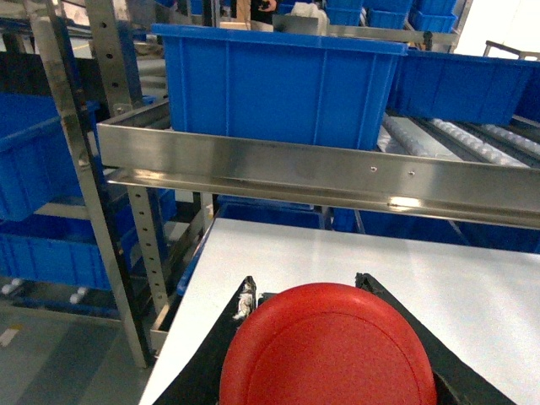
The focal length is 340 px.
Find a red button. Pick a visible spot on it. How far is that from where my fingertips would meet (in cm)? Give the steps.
Where the fingertips would meet: pixel (307, 288), depth ≈ 10.0 cm
Red button: pixel (328, 348), depth ≈ 6.3 cm
Forward = object depth - fingertip depth = 6.3 - 10.0 = -3.7 cm
Right of the fingertips ≈ 0.1 cm
Down from the fingertips ≈ 0.3 cm
Straight-line distance = √(forward² + right² + down²) = √((-3.7)² + 0.1² + 0.3²) = 3.7 cm
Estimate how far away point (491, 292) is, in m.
0.535
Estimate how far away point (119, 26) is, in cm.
55.2
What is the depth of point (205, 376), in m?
0.061
